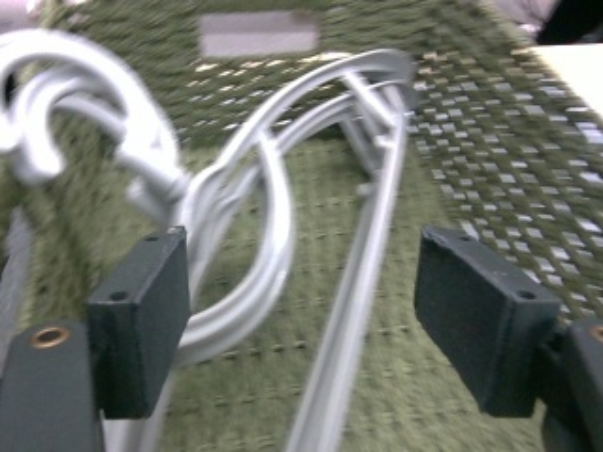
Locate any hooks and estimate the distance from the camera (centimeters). (49, 104), 15.1 centimetres
